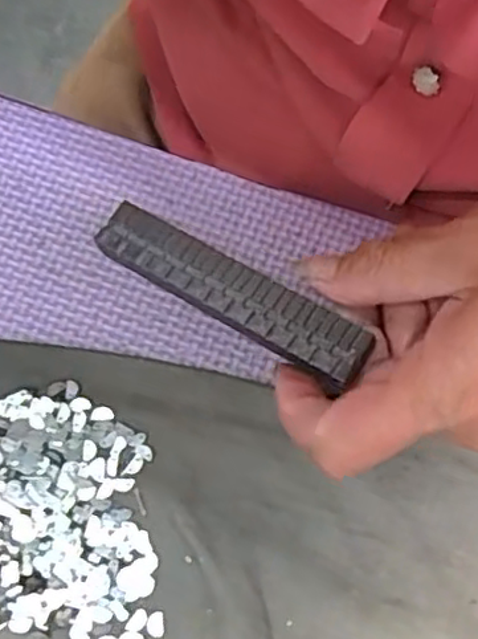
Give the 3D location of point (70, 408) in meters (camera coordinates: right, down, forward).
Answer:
(-0.053, 0.029, 0.248)

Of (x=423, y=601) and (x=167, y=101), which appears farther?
(x=167, y=101)

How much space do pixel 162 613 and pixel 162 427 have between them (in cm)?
5.6

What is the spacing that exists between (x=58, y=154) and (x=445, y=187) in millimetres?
136

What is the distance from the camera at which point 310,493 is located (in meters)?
0.24

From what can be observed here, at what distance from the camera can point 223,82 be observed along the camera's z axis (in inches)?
13.91

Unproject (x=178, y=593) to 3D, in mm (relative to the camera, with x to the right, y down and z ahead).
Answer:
(-18, 82, 229)

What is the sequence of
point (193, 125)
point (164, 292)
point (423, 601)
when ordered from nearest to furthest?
1. point (423, 601)
2. point (164, 292)
3. point (193, 125)

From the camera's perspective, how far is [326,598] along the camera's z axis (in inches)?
8.93

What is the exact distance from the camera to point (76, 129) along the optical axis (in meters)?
0.29

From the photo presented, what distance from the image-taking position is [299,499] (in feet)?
0.78

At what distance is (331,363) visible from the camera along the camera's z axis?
0.23 m

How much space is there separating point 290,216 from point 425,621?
0.14 m

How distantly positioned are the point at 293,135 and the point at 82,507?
0.17 meters

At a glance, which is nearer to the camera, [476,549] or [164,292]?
[476,549]

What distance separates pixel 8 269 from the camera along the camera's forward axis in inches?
10.66

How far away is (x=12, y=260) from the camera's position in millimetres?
272

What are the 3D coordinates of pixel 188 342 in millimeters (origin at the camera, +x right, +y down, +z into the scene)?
(-16, 8, 260)

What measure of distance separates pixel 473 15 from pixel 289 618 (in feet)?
0.58

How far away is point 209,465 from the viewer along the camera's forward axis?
0.24m

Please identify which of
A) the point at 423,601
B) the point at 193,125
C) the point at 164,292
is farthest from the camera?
the point at 193,125

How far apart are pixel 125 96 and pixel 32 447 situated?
229 millimetres

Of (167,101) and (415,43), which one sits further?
(167,101)
